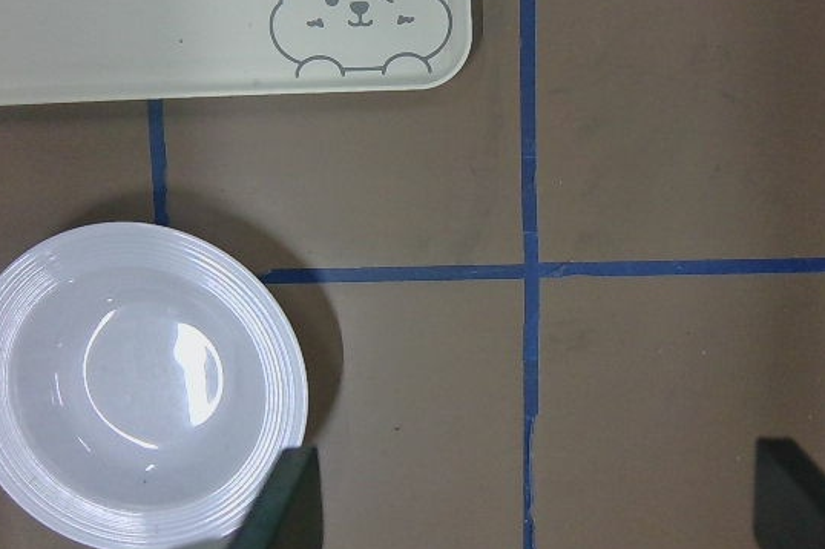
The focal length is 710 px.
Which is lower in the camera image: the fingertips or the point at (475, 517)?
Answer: the point at (475, 517)
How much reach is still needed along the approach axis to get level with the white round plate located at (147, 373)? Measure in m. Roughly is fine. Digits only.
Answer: 0.31
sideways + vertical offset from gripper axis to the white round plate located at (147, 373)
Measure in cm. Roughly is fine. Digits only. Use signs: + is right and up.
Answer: -24, -9
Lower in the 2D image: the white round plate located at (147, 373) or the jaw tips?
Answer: the jaw tips
